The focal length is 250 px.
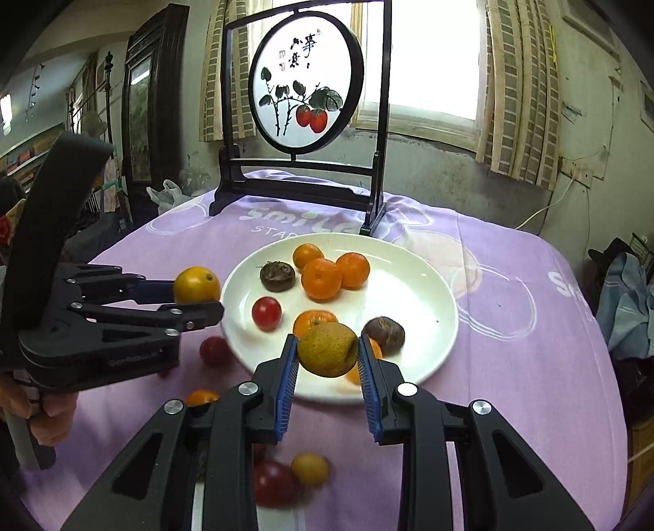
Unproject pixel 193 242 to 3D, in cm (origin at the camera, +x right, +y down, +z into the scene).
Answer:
(-23.6, -6.3, 39.3)

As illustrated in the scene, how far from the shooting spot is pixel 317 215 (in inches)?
18.85

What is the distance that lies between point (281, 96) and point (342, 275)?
1.249 ft

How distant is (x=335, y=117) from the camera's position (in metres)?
0.342

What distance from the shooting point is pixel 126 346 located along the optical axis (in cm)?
7.5

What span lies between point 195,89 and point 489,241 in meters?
1.624

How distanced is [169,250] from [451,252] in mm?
476

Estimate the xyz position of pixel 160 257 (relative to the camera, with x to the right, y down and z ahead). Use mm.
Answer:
(-283, -34, 356)

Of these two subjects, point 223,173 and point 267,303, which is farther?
point 223,173

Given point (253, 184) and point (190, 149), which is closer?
point (253, 184)

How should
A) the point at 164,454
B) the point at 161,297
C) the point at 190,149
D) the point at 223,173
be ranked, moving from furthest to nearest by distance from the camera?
the point at 190,149 > the point at 223,173 > the point at 161,297 > the point at 164,454

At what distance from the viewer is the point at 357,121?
0.905 metres

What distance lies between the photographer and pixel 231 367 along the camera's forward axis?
219mm

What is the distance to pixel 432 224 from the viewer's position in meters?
0.447

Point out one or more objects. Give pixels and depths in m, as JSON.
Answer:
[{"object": "small yellow fruit", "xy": [310, 468], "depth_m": 0.134}, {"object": "small brownish-yellow fruit", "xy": [327, 349], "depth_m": 0.106}, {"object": "red tomato", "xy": [267, 313], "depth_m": 0.238}]

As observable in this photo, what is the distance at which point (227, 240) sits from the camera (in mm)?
398

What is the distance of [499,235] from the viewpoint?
0.426 metres

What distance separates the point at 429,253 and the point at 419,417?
34.7 centimetres
